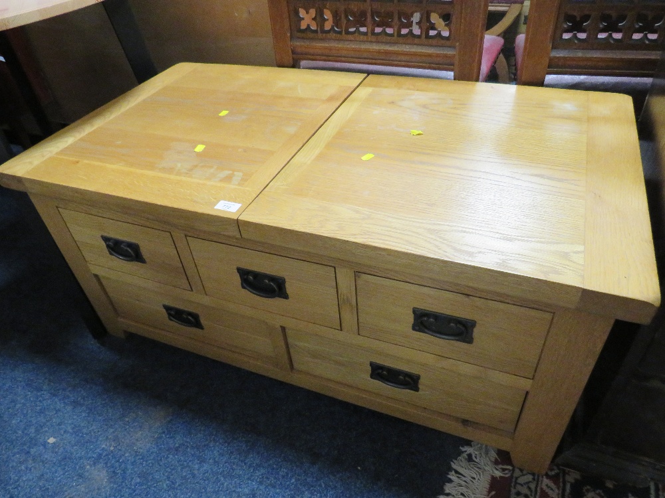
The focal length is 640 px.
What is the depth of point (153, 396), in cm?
127.4
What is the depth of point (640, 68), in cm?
114.2
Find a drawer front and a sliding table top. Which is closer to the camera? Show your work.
Drawer front: at (406, 377), depth ≈ 107.3 cm
Sliding table top: at (475, 192), depth ≈ 92.5 cm
Compare the depths: 92.5 < 107.3
Answer: sliding table top
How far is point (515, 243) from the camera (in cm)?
83.5
